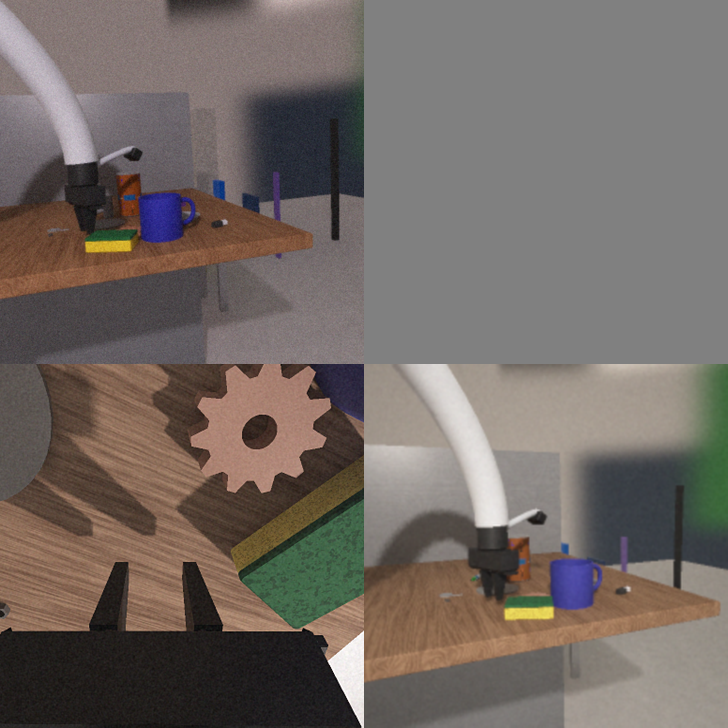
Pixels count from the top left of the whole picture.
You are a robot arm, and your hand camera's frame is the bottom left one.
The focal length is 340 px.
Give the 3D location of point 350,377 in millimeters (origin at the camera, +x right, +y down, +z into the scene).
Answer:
(57, -57, 118)

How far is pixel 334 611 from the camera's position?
23.6 cm

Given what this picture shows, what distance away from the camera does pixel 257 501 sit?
0.600ft

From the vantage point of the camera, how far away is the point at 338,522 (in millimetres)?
161

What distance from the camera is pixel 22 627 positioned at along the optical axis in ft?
0.744

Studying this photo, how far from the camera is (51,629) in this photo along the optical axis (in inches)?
9.04

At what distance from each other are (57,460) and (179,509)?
0.224 feet

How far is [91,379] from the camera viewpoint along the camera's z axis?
0.141 metres

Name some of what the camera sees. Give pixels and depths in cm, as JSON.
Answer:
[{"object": "gear", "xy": [250, 403], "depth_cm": 14.0}, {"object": "sponge", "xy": [340, 541], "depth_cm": 16.8}]

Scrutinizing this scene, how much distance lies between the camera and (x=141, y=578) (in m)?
0.208

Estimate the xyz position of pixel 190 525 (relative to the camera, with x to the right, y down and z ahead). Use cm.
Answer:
(0.5, -1.1, 18.9)

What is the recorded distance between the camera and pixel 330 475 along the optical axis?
17.7cm
